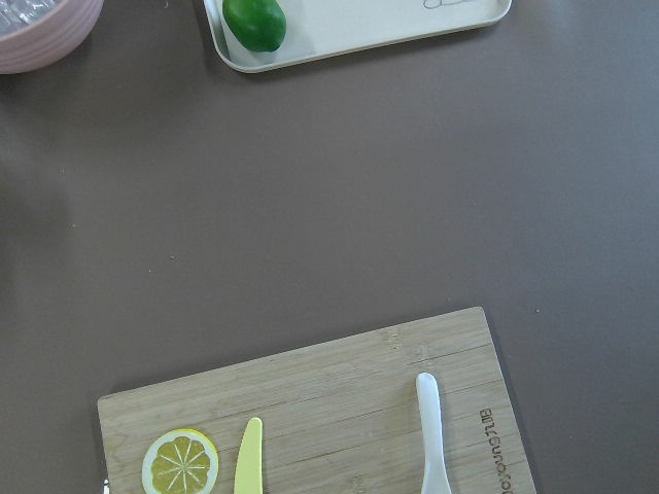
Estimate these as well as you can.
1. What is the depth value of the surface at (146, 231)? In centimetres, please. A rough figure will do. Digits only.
43
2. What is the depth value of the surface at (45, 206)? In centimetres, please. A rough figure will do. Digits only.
42
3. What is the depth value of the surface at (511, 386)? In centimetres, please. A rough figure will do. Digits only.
42
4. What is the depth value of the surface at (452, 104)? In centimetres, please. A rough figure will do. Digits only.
48
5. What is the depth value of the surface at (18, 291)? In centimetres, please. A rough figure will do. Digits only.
41
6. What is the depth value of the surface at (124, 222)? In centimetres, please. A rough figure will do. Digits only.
43
